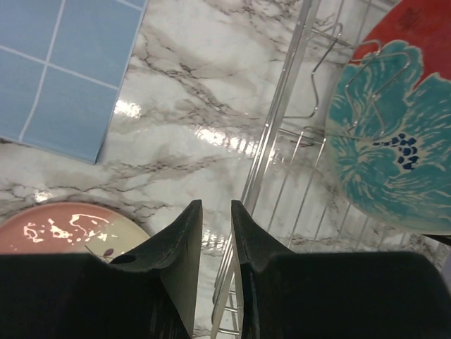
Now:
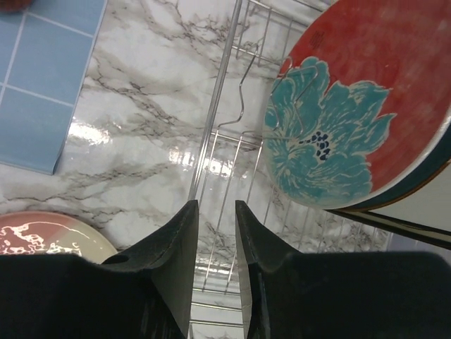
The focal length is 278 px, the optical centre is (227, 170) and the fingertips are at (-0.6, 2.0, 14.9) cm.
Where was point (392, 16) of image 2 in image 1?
out of view
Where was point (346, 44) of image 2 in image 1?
out of view
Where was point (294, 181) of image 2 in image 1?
[366, 190]
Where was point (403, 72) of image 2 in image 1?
out of view
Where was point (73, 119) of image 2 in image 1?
[117, 104]
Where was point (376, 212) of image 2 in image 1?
out of view
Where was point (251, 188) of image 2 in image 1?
[308, 190]
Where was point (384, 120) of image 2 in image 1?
out of view
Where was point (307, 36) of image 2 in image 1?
[395, 14]
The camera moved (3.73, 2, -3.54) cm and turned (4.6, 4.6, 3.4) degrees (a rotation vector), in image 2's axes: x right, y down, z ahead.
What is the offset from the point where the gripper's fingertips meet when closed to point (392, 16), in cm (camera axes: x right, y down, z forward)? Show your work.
In image 1: out of view, so can't triangulate
Estimated depth: about 23.5 cm
Right of the camera: about 14.2 cm
Down from the camera: about -13.2 cm
From the fingertips = (right, down, depth) - fingertips = (14.2, -13.2, 23.5) - (-0.6, 2.0, 14.9) = (14.8, -15.2, 8.6) cm
Between the fingers? no
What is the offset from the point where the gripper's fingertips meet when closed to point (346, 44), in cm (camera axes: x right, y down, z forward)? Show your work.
In image 1: out of view, so can't triangulate
Estimated depth: about 27.8 cm
Right of the camera: about 12.1 cm
Down from the camera: about -12.8 cm
From the fingertips = (right, down, depth) - fingertips = (12.1, -12.8, 27.8) - (-0.6, 2.0, 14.9) = (12.7, -14.8, 12.9) cm
Between the fingers? no
